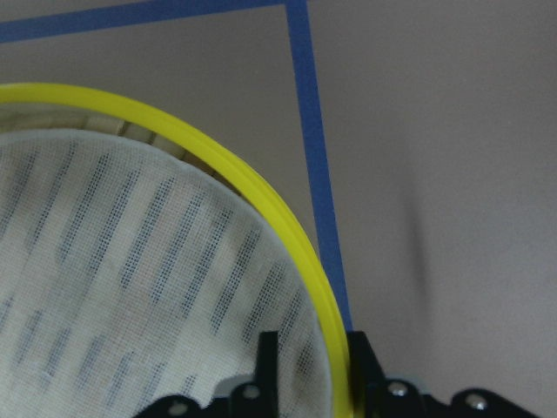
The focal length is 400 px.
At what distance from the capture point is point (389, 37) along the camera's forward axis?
0.19m

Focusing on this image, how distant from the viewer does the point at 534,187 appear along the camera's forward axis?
0.19 metres

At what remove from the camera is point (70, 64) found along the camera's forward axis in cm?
18.8

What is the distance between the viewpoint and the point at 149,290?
177 mm

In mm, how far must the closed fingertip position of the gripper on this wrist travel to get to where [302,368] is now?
14

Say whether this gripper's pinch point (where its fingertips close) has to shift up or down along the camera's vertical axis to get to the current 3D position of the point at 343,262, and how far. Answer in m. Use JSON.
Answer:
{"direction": "up", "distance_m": 0.034}

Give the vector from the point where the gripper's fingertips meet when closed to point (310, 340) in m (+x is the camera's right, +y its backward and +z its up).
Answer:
(0.000, -0.008, 0.004)

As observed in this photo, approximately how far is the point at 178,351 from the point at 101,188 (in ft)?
0.26

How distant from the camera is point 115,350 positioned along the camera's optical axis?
0.586 feet

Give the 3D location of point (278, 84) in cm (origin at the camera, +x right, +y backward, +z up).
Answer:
(-0.3, -18.7, 5.7)

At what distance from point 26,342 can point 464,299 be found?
20.0 centimetres

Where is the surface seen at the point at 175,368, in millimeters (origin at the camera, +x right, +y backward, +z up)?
(-48, -177, -72)

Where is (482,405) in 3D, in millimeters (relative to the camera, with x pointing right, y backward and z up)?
(51, -102, -51)

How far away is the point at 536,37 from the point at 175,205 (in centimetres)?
18.2

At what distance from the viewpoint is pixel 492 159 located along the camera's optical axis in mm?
187

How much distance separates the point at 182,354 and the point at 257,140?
4.02 inches

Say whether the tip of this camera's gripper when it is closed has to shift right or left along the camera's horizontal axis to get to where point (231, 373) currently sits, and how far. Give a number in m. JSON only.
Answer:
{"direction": "left", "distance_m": 0.034}

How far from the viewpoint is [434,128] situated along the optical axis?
18.7cm

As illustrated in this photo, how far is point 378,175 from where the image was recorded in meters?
0.19

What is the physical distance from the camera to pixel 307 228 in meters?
0.19

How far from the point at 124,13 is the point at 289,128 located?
94mm

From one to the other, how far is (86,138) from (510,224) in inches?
7.62
